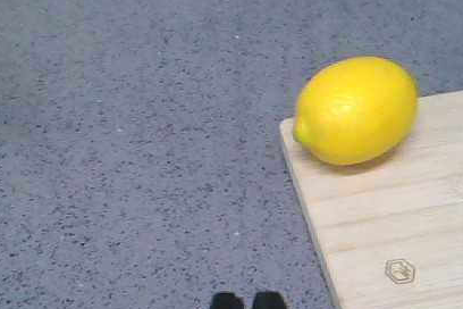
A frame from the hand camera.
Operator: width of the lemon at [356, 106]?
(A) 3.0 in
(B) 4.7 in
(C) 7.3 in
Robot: (A) 3.0 in
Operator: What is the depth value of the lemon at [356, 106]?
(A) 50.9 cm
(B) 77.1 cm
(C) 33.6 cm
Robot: (C) 33.6 cm
